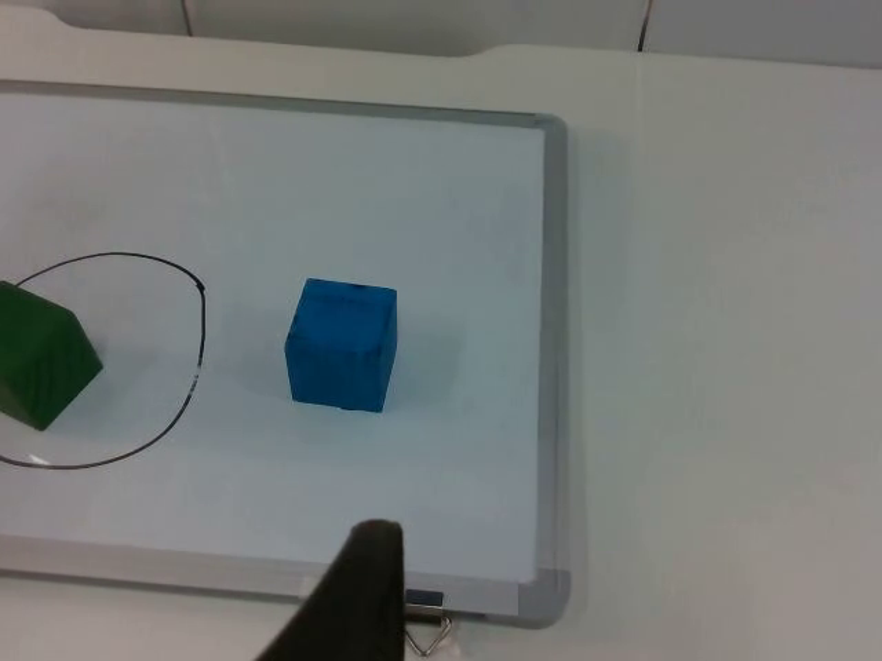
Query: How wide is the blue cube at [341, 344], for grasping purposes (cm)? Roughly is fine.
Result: About 6cm across.
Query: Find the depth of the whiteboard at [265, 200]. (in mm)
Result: The whiteboard at [265, 200] sits about 563mm away.
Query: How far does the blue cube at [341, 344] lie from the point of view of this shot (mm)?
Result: The camera is 417mm from the blue cube at [341, 344].
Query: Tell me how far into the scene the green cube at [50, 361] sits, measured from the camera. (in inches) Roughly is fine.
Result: Depth: 17in.
